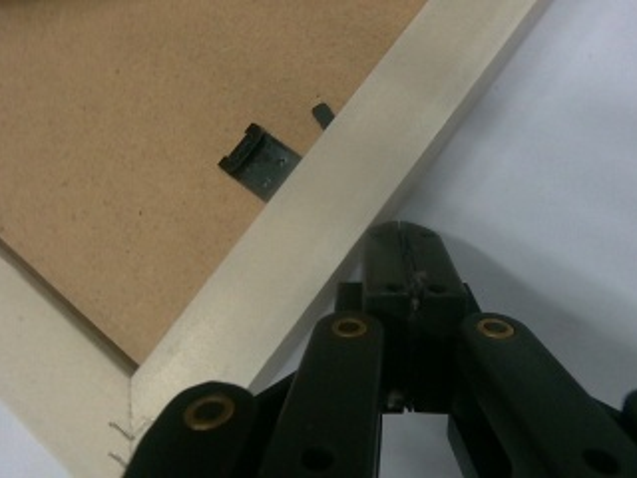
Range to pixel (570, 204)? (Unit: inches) 4
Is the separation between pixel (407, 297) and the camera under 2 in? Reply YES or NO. NO.
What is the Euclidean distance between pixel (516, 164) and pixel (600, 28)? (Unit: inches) 2
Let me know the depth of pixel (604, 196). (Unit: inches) 4
